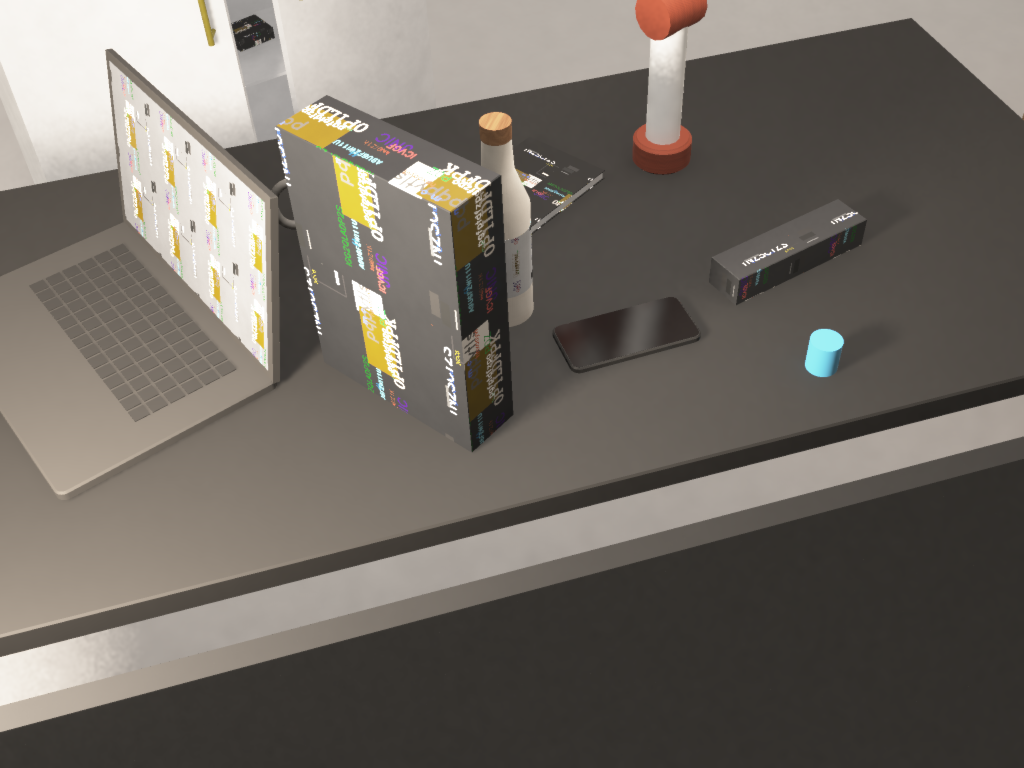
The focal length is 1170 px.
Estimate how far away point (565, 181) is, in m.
1.380
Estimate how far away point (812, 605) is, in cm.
96.7
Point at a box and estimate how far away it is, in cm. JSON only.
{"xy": [403, 266], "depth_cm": 99.2}
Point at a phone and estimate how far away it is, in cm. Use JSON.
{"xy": [625, 334], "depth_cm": 119.9}
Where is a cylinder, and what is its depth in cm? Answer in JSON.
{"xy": [824, 352], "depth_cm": 113.5}
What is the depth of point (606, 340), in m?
1.193
